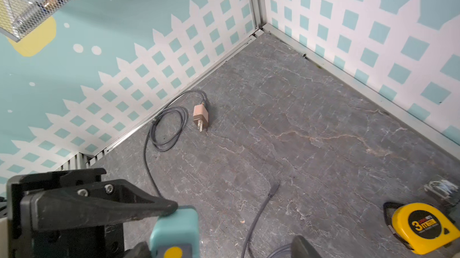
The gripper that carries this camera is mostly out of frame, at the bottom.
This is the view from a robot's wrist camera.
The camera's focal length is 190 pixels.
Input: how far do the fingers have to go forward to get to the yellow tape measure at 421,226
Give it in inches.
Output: 5.0 inches
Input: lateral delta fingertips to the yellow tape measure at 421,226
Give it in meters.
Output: right by 0.277 meters
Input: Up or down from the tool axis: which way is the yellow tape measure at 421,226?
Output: down
